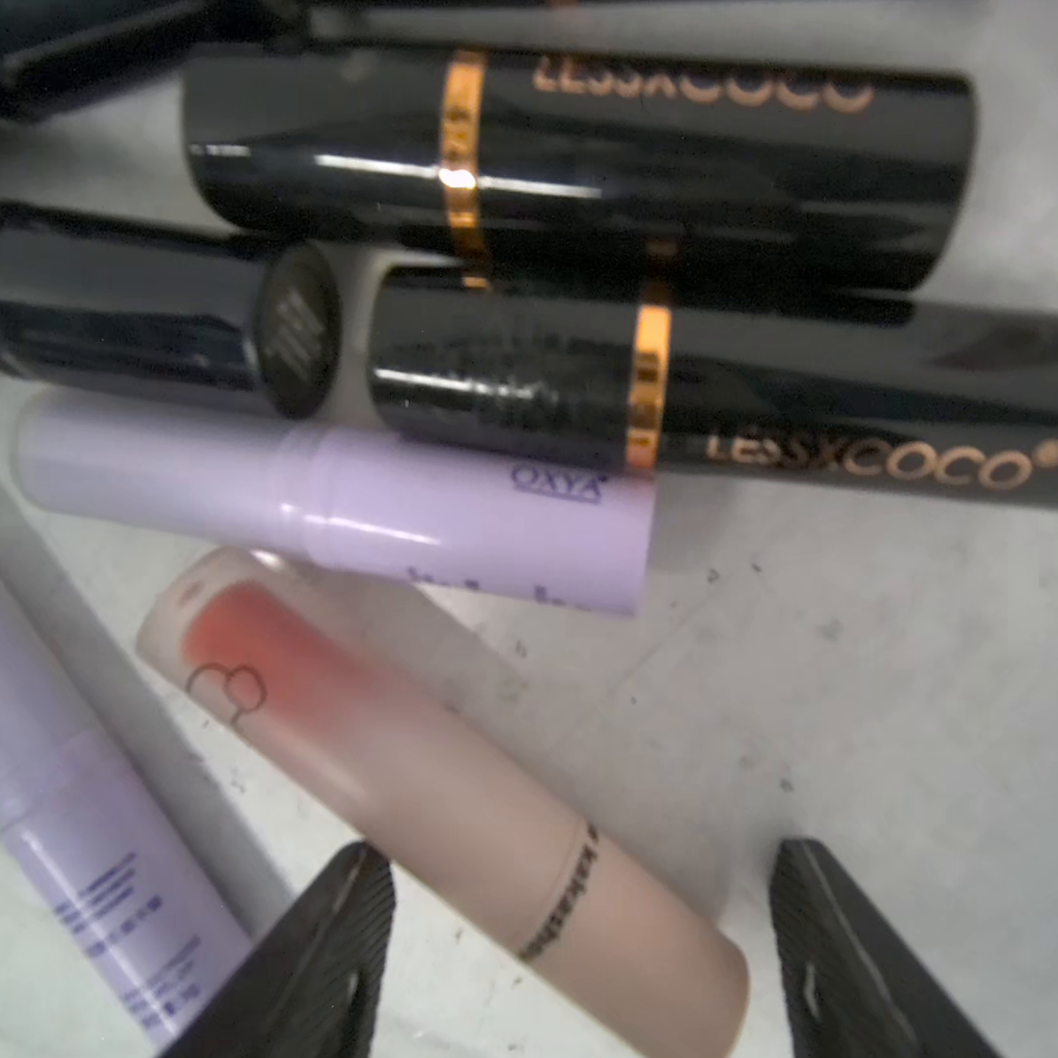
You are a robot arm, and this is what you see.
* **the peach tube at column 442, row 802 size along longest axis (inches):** 3.8
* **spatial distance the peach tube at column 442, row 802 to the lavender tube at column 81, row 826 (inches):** 2.5
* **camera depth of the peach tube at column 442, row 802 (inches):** 3.4
